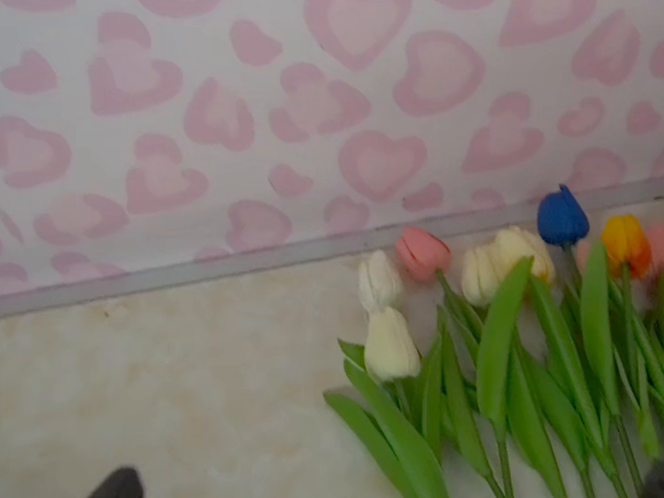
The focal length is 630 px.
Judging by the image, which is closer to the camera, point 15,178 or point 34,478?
point 34,478

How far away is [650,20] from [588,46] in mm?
48

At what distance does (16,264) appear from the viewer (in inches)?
22.56

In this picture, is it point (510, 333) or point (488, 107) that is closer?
point (510, 333)

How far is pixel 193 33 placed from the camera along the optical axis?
0.42 meters

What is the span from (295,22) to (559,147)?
24.6 centimetres

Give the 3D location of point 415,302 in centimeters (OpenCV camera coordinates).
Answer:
(6.7, 3.6, 49.5)

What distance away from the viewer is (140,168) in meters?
0.51

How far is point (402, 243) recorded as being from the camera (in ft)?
1.63

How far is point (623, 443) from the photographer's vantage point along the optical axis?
0.38 meters

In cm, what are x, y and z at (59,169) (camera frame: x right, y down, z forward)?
(-20.7, -6.1, 50.2)

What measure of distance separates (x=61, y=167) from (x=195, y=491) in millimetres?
244

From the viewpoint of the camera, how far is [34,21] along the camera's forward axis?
0.41 meters

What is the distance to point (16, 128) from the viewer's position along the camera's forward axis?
472mm

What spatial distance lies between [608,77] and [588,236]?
12.5 cm

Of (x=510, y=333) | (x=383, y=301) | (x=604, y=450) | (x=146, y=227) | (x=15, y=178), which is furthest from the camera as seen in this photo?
(x=146, y=227)

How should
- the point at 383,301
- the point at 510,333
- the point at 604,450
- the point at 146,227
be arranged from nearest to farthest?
the point at 604,450, the point at 510,333, the point at 383,301, the point at 146,227

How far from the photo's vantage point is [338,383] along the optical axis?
0.47 meters

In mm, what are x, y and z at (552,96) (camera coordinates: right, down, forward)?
(176, -114, 475)

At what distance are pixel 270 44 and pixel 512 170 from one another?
9.16 inches

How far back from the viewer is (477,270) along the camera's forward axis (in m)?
0.46

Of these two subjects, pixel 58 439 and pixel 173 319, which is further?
pixel 173 319

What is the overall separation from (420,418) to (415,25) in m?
0.24
